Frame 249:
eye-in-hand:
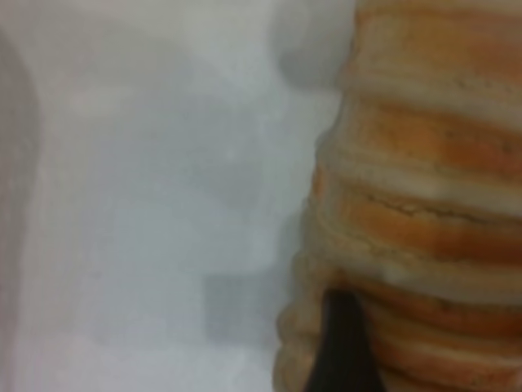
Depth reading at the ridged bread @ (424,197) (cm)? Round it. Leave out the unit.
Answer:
10
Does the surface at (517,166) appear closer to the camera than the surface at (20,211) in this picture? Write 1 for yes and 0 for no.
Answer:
1
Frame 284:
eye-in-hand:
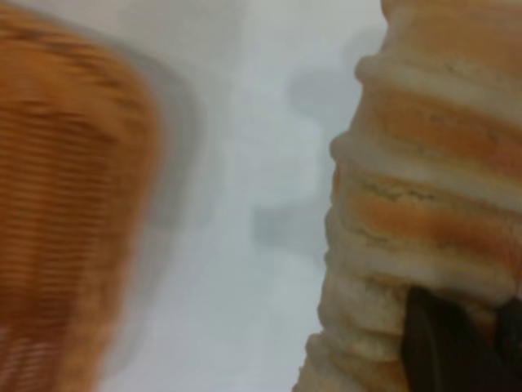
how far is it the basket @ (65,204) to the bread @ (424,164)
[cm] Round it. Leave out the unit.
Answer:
24
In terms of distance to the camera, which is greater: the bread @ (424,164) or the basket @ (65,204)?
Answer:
basket
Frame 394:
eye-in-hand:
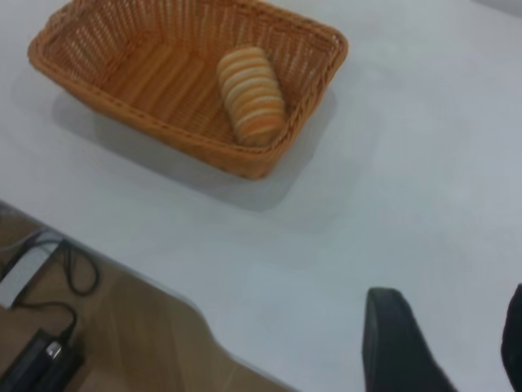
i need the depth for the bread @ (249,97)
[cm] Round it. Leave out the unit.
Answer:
52
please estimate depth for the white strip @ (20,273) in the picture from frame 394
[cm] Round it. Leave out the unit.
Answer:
138
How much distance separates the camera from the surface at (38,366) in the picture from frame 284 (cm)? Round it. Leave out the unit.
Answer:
32
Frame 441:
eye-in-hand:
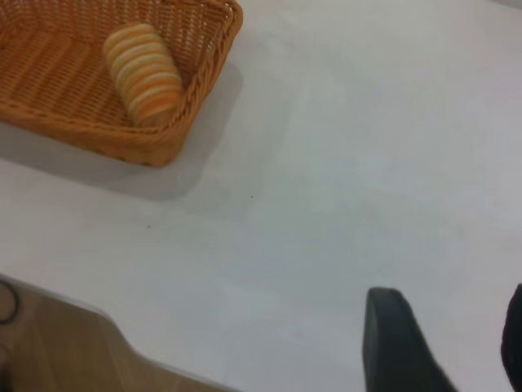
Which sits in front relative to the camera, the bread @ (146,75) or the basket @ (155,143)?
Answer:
basket
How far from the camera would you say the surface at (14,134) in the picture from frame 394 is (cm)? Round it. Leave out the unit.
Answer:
57
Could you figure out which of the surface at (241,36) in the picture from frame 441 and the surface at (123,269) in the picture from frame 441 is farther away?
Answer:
surface at (241,36) in the picture from frame 441
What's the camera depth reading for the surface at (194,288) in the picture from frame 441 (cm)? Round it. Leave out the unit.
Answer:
44
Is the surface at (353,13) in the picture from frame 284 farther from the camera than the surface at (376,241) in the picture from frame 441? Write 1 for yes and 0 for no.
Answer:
0
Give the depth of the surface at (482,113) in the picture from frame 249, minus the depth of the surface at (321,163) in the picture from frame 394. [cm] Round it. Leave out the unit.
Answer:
-46
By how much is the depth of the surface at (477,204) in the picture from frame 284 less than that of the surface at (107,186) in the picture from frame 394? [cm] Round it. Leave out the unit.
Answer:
42
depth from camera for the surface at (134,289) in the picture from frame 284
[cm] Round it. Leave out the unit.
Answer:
32
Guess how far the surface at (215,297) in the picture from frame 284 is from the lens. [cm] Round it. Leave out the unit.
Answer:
31
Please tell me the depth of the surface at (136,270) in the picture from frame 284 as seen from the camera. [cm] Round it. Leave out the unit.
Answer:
31
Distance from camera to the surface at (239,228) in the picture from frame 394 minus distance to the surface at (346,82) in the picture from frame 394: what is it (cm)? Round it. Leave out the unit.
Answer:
-10
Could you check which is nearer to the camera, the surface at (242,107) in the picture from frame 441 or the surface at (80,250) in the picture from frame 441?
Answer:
surface at (80,250) in the picture from frame 441
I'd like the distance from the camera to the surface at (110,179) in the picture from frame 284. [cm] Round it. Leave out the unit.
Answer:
30
